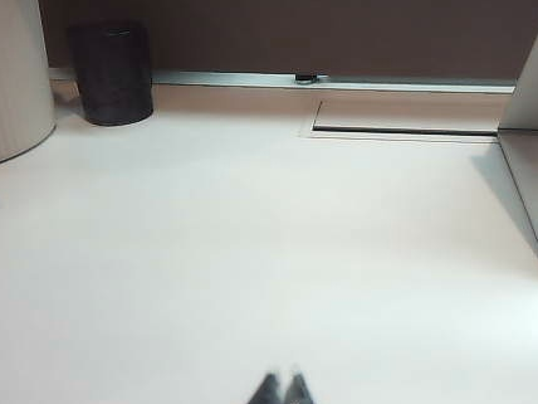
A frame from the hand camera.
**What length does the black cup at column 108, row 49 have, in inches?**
Roughly 4 inches.

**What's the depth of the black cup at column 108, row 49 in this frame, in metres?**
Roughly 0.60 metres.

